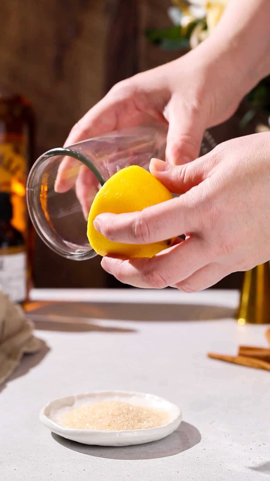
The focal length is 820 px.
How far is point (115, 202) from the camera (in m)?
0.539
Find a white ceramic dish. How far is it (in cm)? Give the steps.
Position in the image: (110, 436)
Edge pixels: (39, 417), (181, 420)
Apparent span = sqrt((181 - 39)^2 + (420 - 417)^2) = 142 px
Real span ≈ 9.5 cm
Depth = focal length * real span / apparent span = 820 * 9.5 / 142 = 54.9 cm
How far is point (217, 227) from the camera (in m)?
0.510
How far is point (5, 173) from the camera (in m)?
0.923
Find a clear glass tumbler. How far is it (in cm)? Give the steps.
Position in the image: (82, 181)
Edge pixels: (33, 224), (161, 126)
Apparent span = sqrt((161 - 33)^2 + (224 - 126)^2) = 161 px
Real span ≈ 12.2 cm
Depth = focal length * real span / apparent span = 820 * 12.2 / 161 = 62.1 cm
